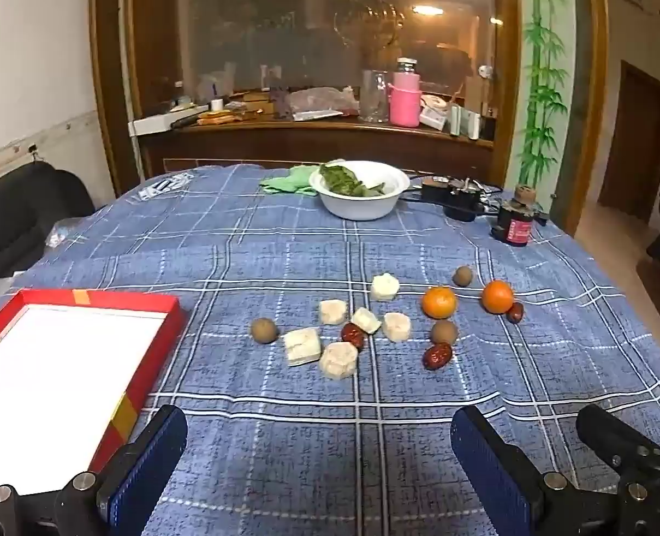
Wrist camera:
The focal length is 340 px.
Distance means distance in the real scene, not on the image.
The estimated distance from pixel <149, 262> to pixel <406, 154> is 26.5in.
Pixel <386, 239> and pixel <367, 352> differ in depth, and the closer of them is pixel <367, 352>.
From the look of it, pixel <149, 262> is 14.8in from the camera.
